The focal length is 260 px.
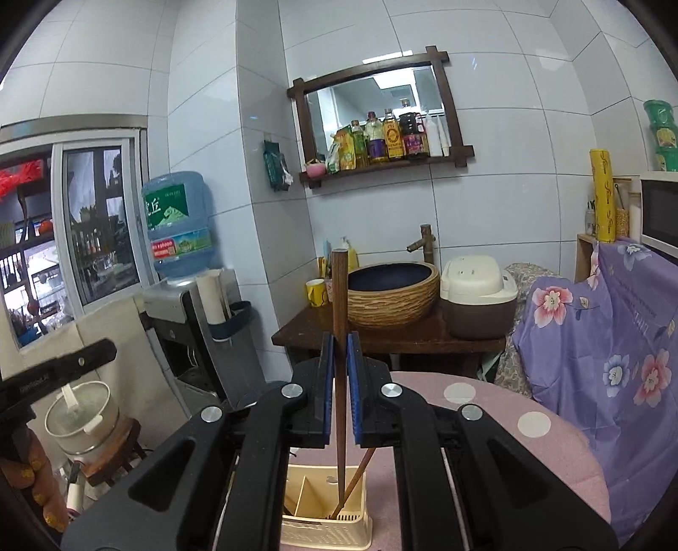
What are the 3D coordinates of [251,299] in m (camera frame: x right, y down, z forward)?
(-0.357, 0.104, 1.008)

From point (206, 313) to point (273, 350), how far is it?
35.3cm

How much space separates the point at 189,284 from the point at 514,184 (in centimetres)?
133.3

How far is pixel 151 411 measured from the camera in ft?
2.665

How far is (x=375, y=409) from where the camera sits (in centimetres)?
7.4

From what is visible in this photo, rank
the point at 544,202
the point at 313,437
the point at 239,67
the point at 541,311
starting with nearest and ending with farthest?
the point at 313,437
the point at 541,311
the point at 239,67
the point at 544,202

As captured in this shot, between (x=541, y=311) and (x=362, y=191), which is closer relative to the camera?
(x=541, y=311)

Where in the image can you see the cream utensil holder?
[326, 528]

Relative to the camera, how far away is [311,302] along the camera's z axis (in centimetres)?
117.5

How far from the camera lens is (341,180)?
3.784 ft

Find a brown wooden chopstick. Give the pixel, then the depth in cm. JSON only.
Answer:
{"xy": [339, 296], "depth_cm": 11.2}

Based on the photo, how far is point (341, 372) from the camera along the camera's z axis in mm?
122

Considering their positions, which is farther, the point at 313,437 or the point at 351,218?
the point at 351,218

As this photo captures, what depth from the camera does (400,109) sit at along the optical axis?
0.948m

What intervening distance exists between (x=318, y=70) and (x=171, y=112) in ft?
2.510

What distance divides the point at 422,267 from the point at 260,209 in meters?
0.656

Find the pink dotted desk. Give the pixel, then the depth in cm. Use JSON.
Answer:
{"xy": [509, 407], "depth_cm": 39.4}

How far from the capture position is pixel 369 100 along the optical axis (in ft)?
3.263

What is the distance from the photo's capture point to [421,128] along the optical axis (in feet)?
2.866

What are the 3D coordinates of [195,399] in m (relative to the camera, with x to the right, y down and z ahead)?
(-0.639, 0.557, 0.928)
